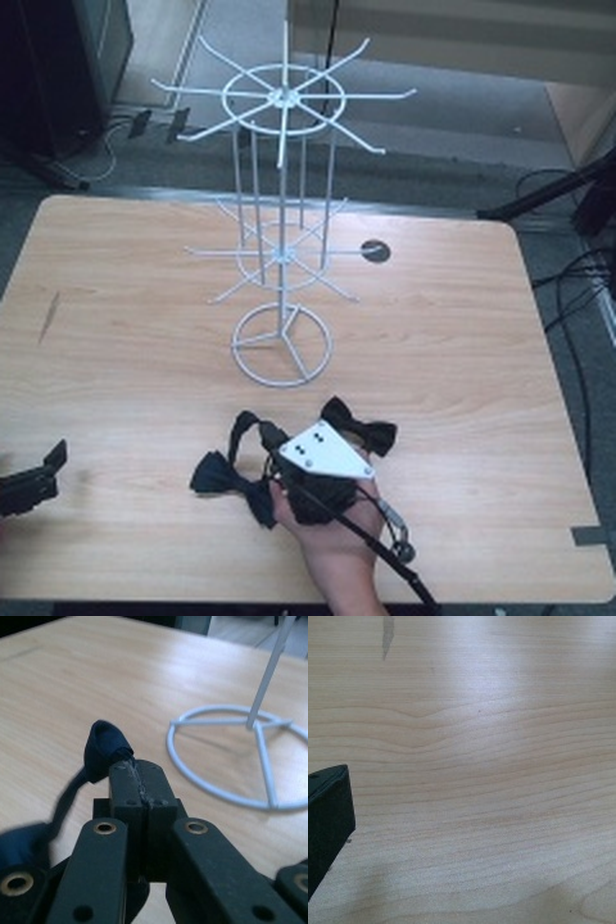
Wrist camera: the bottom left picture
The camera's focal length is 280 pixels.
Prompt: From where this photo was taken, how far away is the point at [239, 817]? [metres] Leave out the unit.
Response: 0.204

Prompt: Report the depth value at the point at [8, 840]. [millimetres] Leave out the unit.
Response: 157

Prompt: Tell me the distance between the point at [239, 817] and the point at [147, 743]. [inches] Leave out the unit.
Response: 3.9

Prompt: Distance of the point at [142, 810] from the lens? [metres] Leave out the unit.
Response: 0.080

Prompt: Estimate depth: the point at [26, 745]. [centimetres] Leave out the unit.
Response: 23.3

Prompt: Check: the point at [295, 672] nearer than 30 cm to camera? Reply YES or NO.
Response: NO

